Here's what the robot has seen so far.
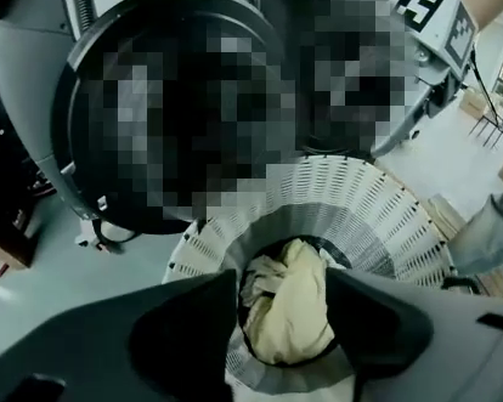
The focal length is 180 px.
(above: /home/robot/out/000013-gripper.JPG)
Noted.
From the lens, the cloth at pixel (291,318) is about 0.382 meters away.
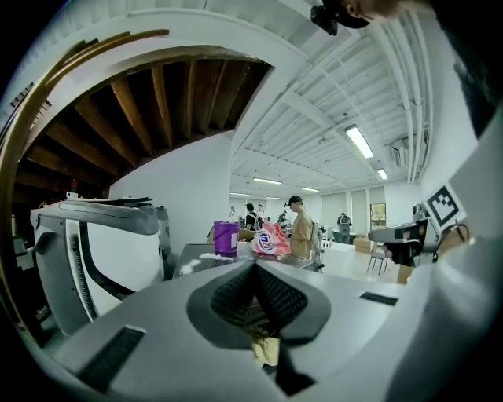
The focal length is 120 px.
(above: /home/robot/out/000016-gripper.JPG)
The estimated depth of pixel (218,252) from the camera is 0.620 meters.
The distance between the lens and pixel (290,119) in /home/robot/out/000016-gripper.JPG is 1.598 meters.
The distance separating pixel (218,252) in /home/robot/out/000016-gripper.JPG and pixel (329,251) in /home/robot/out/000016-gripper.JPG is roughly 2.773 meters.
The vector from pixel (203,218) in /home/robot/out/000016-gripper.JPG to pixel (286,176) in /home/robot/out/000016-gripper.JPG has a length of 3.333 meters.
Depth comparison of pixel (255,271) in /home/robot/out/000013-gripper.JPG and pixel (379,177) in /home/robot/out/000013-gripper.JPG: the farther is pixel (255,271) in /home/robot/out/000013-gripper.JPG.
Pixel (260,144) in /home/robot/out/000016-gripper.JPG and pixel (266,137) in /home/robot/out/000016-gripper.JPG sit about 0.260 meters from each other.
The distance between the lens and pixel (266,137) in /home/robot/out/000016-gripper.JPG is 2.164 meters.
